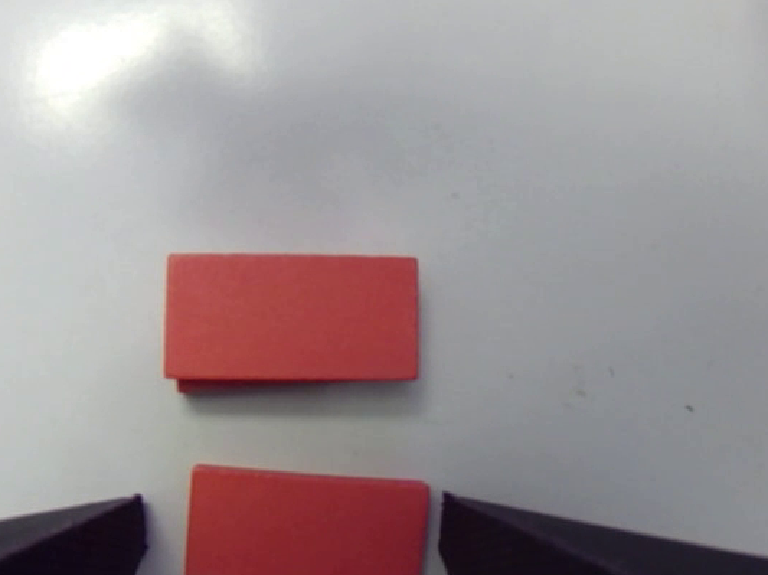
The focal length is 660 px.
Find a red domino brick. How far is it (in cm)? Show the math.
Position in the image: (293, 531)
Endpoints: (189, 524), (424, 542)
Span in the image = √((424 − 189)² + (542 − 524)²) = 236 px
True span ≈ 4.2 cm
Depth = focal length × true span / span in the image = 660 × 4.2 / 236 = 11.7 cm
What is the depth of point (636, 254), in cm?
12.0
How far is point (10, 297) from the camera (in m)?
0.12
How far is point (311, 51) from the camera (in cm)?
12.0
